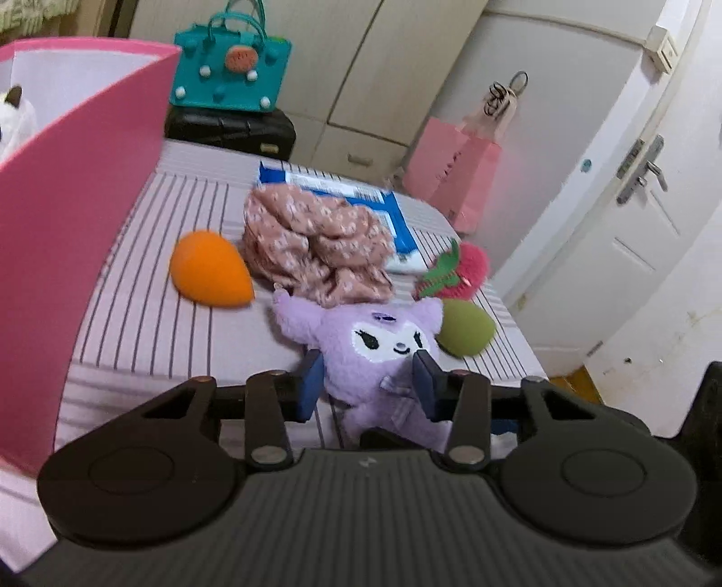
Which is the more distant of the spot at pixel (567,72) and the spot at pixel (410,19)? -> the spot at pixel (410,19)
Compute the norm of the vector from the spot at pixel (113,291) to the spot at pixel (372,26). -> around 1.070m
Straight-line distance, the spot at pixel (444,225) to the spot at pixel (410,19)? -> around 0.886m
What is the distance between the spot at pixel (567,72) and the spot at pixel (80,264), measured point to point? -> around 0.986m
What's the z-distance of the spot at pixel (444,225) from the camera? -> around 0.428m
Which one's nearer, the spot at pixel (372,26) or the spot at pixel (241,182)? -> the spot at pixel (241,182)
